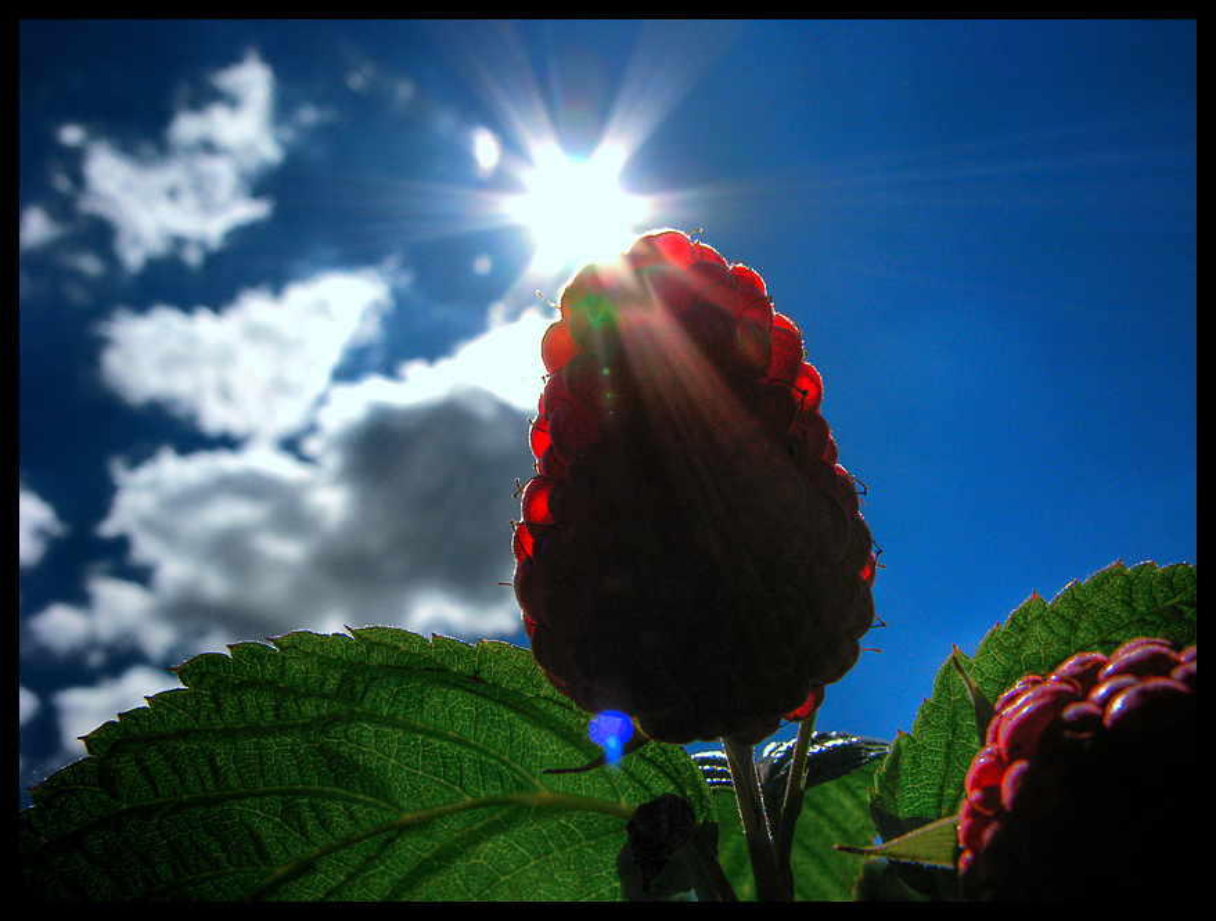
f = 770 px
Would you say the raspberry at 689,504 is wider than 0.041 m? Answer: no
